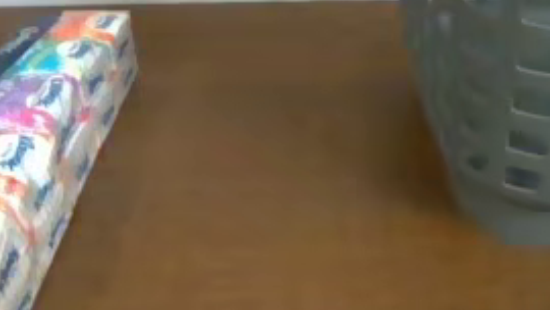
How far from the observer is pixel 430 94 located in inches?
15.41

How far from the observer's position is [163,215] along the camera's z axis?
380 mm

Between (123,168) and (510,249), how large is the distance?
23.1 centimetres

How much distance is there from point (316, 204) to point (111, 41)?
0.582 feet

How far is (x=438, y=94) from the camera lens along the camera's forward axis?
1.194 ft

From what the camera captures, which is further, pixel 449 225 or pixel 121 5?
pixel 121 5

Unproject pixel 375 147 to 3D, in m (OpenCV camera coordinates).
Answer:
(0.065, -0.005, 0.423)

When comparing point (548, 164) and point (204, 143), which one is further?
point (204, 143)

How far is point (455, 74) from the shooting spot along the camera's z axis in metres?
0.310

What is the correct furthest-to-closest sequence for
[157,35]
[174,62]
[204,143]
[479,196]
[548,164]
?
[157,35]
[174,62]
[204,143]
[479,196]
[548,164]

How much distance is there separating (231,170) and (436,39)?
0.494 ft

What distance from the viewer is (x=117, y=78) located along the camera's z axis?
454 millimetres

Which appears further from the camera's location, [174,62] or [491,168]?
[174,62]

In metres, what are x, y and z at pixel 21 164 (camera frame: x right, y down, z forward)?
(-0.118, 0.003, 0.326)

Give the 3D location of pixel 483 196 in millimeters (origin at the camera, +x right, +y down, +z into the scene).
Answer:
(111, 22, 344)

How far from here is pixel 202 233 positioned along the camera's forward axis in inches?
14.50

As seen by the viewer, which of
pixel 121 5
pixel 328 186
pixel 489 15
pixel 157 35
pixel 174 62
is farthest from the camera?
pixel 121 5

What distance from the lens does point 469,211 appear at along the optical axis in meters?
0.363

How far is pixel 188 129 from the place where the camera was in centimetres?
44.9

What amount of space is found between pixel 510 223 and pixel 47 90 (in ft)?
0.856

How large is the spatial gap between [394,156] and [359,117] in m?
0.049

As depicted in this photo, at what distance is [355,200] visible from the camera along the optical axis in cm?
38.2

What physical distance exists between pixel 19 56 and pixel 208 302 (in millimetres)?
199
